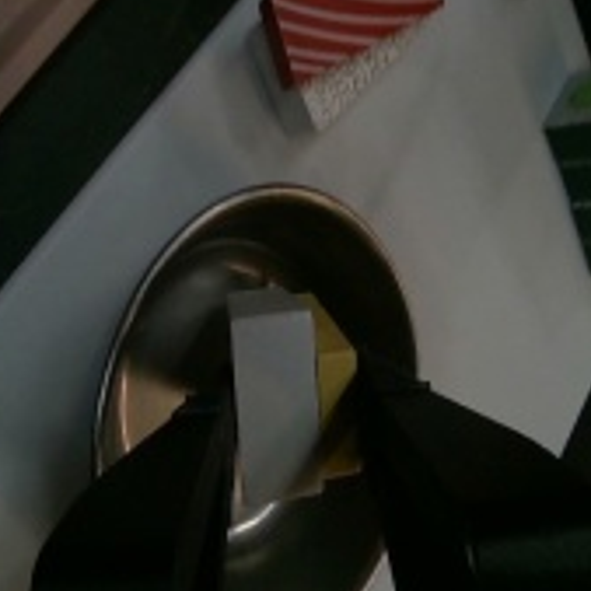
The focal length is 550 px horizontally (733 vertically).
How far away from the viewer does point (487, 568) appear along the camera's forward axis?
0.072 metres

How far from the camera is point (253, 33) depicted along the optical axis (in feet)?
0.681

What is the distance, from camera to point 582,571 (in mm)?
72

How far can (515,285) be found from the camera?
0.297 m

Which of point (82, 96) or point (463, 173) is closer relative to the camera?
point (82, 96)

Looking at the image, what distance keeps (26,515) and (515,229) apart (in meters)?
0.250

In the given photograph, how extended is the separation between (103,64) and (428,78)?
146mm

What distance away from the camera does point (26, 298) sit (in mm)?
174

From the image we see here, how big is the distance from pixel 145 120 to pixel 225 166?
0.032 meters

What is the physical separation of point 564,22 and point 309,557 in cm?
25.3

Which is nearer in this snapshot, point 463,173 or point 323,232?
point 323,232

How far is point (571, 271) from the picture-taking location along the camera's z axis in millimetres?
322

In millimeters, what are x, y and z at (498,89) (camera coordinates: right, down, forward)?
(102, -78, 278)

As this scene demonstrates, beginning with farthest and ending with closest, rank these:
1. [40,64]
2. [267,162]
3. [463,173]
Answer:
[463,173] → [267,162] → [40,64]

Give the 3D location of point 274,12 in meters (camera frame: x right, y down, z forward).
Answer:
(-0.007, -0.070, 0.181)

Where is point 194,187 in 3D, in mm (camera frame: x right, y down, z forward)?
(-37, -30, 201)

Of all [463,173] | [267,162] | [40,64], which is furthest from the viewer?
[463,173]

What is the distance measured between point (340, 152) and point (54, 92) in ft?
0.371

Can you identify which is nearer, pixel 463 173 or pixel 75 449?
pixel 75 449

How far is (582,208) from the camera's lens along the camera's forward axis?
12.17 inches

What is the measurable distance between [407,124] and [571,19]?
0.128m

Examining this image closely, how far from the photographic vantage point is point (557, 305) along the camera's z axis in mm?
319

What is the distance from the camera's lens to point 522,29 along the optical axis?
0.284m
